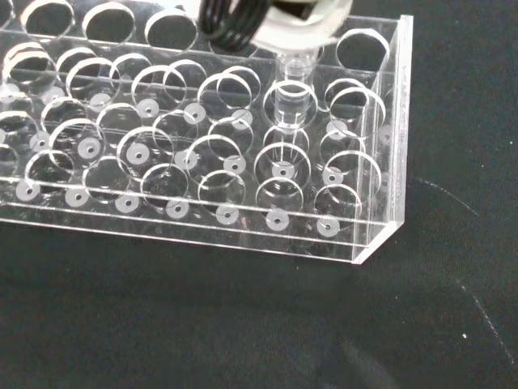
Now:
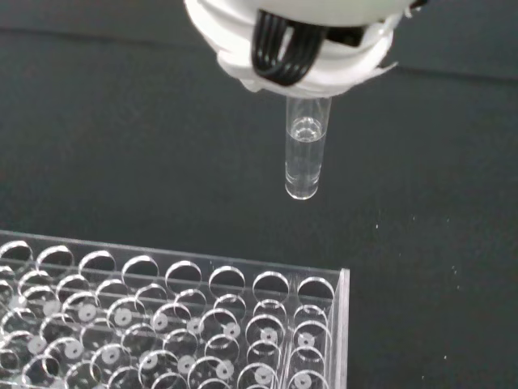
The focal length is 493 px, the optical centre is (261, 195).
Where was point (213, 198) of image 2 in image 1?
out of view
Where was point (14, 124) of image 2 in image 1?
out of view
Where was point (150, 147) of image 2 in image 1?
out of view
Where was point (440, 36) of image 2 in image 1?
out of view
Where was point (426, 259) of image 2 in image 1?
[490, 31]
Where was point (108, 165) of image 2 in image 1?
out of view
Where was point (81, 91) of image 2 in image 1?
out of view
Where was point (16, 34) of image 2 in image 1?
out of view
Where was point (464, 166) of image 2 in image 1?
out of view
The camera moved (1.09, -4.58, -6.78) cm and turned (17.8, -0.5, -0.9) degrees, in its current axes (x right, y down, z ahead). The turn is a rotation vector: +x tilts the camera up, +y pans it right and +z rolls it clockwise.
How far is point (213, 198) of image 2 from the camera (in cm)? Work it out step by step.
Match in image 1: out of view, so can't triangulate
Depth by eye: about 38.2 cm
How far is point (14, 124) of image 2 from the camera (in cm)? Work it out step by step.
Match in image 1: out of view, so can't triangulate
Depth by eye: about 42.6 cm
